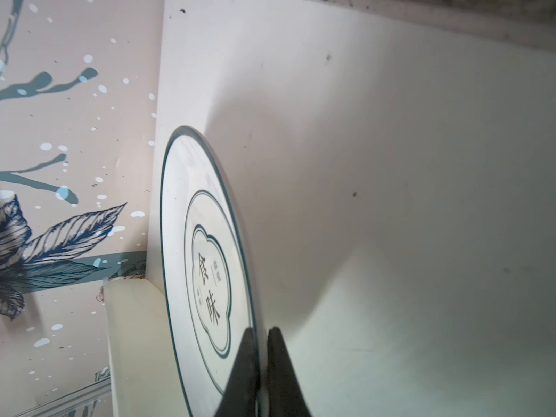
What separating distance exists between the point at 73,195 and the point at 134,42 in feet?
0.923

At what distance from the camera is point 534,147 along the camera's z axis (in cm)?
6.5

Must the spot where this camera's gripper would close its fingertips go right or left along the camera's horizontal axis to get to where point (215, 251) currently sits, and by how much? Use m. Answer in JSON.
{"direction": "left", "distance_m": 0.031}

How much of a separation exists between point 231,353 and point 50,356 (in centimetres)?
85.0

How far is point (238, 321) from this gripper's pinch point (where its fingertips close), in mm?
34

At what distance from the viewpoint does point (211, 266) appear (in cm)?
14.7

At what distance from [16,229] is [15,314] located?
0.793 ft

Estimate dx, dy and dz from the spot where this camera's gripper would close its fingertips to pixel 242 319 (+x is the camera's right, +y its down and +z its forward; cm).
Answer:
(-1.1, 0.5, 2.7)

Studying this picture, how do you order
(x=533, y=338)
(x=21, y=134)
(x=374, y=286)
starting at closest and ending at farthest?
(x=533, y=338)
(x=374, y=286)
(x=21, y=134)

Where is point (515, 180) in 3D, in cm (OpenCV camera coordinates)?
(6.4, -0.7, 6.8)

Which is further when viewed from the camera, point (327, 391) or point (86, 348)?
point (86, 348)

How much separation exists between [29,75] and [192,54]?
247 millimetres

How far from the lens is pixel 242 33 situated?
16.5 centimetres

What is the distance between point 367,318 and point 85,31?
0.440 m

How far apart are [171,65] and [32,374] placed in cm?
89.9

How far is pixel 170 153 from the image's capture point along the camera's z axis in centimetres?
16.5

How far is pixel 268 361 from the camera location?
0.249 ft

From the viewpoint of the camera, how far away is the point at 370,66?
0.097 metres

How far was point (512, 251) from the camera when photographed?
70 mm

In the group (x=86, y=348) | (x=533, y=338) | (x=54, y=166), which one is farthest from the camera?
(x=86, y=348)

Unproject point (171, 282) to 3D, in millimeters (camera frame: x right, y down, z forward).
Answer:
(-96, 62, 205)

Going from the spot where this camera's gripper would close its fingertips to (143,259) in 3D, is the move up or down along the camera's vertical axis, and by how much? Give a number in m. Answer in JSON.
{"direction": "down", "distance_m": 0.073}

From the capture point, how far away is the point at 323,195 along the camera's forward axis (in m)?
0.120

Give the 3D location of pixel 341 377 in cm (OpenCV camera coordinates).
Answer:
(3.1, 7.9, 12.0)

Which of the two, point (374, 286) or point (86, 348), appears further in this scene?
point (86, 348)

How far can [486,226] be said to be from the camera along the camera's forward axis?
7.4 cm
